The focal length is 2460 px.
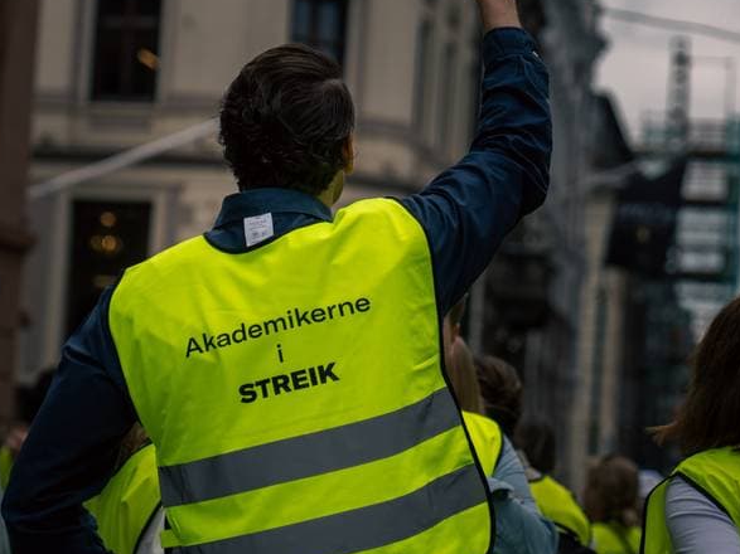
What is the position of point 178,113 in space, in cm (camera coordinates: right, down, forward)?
(-292, -249, 3758)

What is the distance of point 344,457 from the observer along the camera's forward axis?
375 centimetres

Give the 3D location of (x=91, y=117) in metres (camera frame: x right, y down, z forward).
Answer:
(-4.28, -2.45, 38.00)

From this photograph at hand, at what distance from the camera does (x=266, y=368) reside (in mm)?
3802

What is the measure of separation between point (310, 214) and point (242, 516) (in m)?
0.52

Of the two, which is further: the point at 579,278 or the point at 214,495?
the point at 579,278

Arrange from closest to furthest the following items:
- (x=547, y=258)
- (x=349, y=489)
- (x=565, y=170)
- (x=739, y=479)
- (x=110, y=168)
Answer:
(x=349, y=489), (x=739, y=479), (x=110, y=168), (x=547, y=258), (x=565, y=170)

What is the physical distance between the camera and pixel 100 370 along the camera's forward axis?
387 cm

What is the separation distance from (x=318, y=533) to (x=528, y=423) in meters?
6.07

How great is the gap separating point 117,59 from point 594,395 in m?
27.8

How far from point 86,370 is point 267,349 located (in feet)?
0.95

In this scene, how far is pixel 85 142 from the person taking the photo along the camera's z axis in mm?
37917

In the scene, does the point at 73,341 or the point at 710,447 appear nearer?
the point at 73,341

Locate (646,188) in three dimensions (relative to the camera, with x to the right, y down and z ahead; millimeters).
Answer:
(6471, -2082, 57564)

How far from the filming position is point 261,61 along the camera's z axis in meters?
3.94

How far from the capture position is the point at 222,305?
3.85 meters

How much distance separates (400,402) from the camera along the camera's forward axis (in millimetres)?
3791

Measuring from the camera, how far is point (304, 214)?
3.95 metres

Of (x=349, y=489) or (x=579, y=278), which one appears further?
(x=579, y=278)

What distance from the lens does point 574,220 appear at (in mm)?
70199

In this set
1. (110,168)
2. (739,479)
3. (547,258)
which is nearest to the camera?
(739,479)

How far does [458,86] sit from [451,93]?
507mm

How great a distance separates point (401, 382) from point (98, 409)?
18.8 inches
